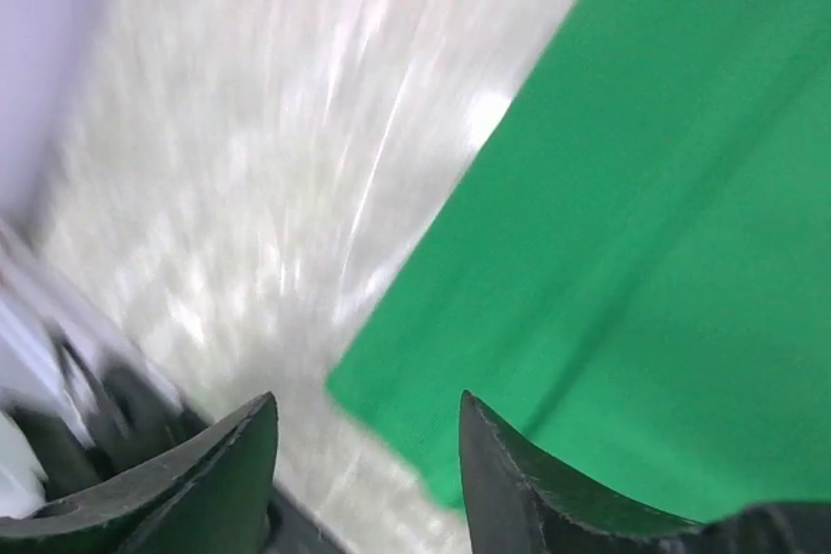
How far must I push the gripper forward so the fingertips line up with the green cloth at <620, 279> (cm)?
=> 10.9 cm ahead.
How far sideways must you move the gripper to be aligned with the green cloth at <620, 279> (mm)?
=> For the green cloth at <620, 279>: 114 mm to the right.
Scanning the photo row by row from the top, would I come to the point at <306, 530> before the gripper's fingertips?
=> No.
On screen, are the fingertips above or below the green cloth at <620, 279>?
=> The fingertips appear below the green cloth at <620, 279> in the shot.
